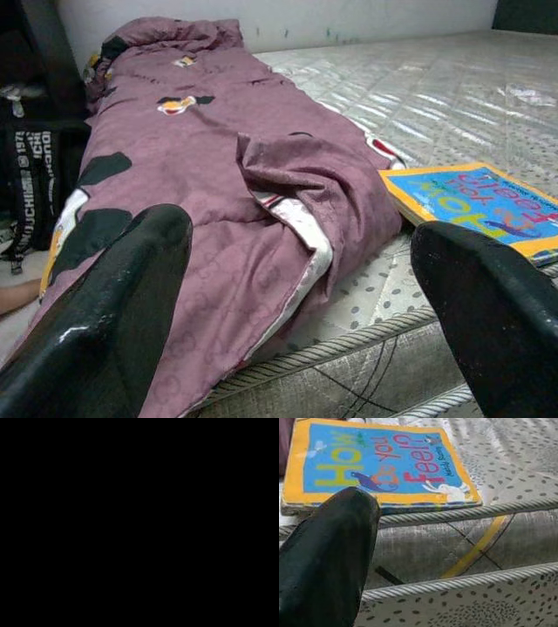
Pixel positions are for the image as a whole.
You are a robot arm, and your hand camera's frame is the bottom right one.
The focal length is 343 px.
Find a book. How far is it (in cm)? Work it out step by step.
Pixel: (375, 469)
Edge pixels: (287, 465), (461, 462)
Span in pixels = sqrt((461 - 287)^2 + (465 - 462)^2) = 174 px
Real span ≈ 19.4 cm
Depth = focal length * real span / span in pixels = 343 * 19.4 / 174 = 38.2 cm
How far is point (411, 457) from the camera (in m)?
0.412
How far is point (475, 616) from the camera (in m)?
0.400
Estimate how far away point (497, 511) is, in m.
0.361
